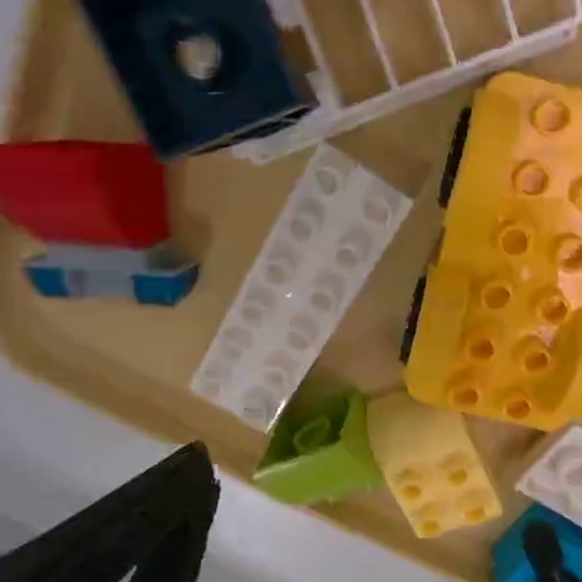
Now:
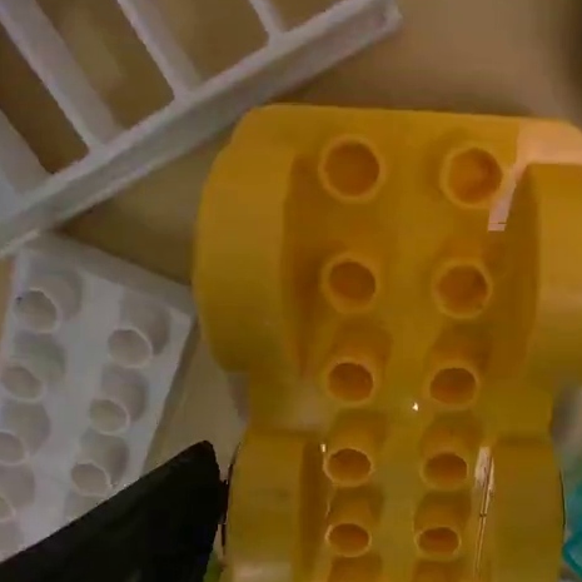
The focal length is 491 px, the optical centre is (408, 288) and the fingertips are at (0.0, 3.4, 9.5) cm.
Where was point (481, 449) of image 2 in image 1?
[574, 307]
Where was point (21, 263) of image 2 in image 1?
[317, 152]
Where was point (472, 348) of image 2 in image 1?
out of view
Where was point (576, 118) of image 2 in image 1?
out of view
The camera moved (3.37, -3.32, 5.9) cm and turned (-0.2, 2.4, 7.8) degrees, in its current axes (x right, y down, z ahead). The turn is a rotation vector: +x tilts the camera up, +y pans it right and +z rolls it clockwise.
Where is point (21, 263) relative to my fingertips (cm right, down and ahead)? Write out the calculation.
In image 1: (317, 152)
Lens distortion: small
Without the rotation = (317, 152) rotated by (0.2, -2.4, -7.8) degrees = (278, 164)
Disparity in x = 278 - 21 = 257 px
Pixels from centre = 278 - 408 = -130 px
Depth = (focal length * move right - pixels from centre * move ahead) / disparity = (491 * 3.37 - (-130) * 5.9) / 257 = (1654.67 - (-767)) / 257 = 2421.67 / 257 = 9.4 cm
Right of the camera = (x - centre x) * depth / focal length = (21 - 408) * 9.4 / 491 = -7.4 cm
Down from the camera = (y - centre y) * depth / focal length = (263 - 288) * 9.4 / 491 = -0.5 cm
From the fingertips = (right, down, depth) - fingertips = (-7.4, -0.5, 9.4) - (0.0, 3.4, 9.5) = (-7.4, -3.9, -0.1) cm
Between the fingers? no
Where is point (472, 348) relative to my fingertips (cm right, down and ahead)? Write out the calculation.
In image 1: out of view, so can't triangulate
Depth by eye ~ 7.6 cm
Right of the camera = (x - centre x) * depth / focal length = (472 - 408) * 7.6 / 491 = 1.0 cm
Down from the camera = (y - centre y) * depth / focal length = (348 - 288) * 7.6 / 491 = 0.9 cm
From the fingertips = (right, down, depth) - fingertips = (1.0, 0.9, 7.6) - (0.0, 3.4, 9.5) = (1.0, -2.5, -1.9) cm
Between the fingers? no
